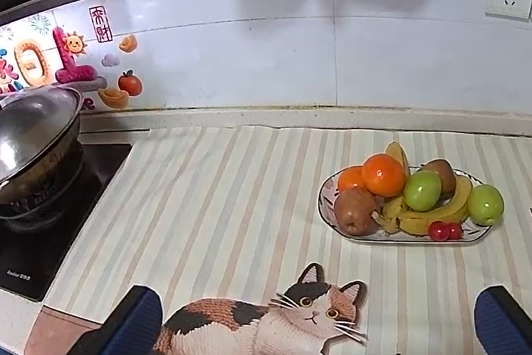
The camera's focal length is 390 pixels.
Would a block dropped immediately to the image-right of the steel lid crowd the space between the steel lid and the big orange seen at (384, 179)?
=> yes
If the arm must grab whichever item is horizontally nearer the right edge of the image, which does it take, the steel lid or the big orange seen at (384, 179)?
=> the big orange
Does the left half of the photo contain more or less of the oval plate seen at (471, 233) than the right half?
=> less
